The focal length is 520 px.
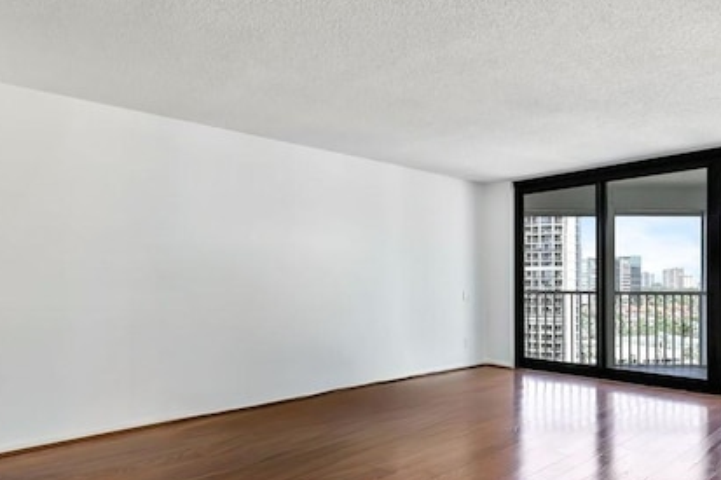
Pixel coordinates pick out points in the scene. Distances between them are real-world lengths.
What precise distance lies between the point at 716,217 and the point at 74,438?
558 centimetres

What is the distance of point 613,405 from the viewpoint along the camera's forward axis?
13.5 ft

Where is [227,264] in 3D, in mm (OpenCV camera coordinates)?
(-1085, 224, 4523)

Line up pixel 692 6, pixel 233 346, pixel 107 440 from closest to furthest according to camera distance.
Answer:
pixel 692 6 < pixel 107 440 < pixel 233 346

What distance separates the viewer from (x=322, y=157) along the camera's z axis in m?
5.20

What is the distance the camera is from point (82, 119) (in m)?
3.96

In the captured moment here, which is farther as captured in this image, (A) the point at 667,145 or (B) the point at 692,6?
(A) the point at 667,145

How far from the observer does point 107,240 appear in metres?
3.98

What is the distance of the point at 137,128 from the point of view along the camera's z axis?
4.18m

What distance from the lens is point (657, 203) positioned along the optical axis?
6138 millimetres

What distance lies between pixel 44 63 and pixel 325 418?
2955mm

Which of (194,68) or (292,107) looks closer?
(194,68)

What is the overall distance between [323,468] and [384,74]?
237 cm

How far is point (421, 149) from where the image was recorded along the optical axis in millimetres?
5043

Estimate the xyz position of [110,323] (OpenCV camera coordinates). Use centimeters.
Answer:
(-177, 62, 394)

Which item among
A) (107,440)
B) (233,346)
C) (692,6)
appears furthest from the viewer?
(233,346)

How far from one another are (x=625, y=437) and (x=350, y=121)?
10.1 ft

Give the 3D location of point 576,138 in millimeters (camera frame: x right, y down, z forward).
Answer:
(1894, -873, 4449)

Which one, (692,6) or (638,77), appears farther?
(638,77)

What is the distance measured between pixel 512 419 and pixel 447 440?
29.4 inches

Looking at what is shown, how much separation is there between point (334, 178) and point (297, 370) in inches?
74.4

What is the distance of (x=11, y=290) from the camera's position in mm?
3593

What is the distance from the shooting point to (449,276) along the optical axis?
6.28 m
